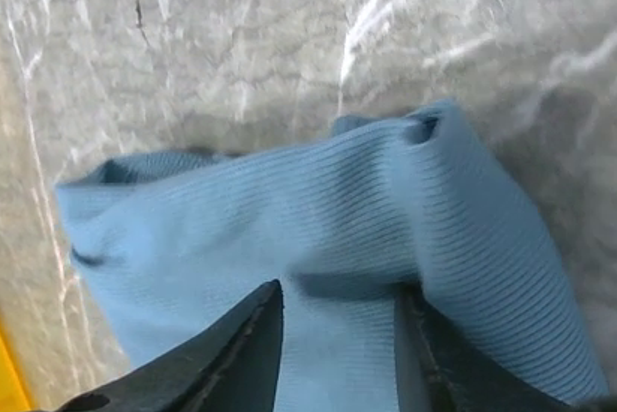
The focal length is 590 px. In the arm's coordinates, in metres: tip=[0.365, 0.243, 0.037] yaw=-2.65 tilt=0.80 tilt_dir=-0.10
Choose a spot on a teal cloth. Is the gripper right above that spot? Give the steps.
Teal cloth: at (357, 213)
Going straight down, the gripper lands at: (352, 284)
Error right in the picture ≈ 0.005 m
Error up in the picture ≈ 0.024 m
Picture right, in the arm's axes = (cos(yaw), sin(yaw)) = (cos(-2.65), sin(-2.65)) = (-0.882, -0.472)
Picture up, in the arm's axes = (-sin(yaw), cos(yaw)) = (0.472, -0.882)
Move = error right * picture right + error up * picture up = 0.005 * (-0.882, -0.472) + 0.024 * (0.472, -0.882) = (0.007, -0.024) m
New position = tip + move = (0.365, 0.243) + (0.007, -0.024) = (0.372, 0.219) m
Length of the move = sqrt(0.007^2 + (-0.024)^2) = 0.025 m
Lined up (within 0.02 m)? 0.025 >= 0.02, so no
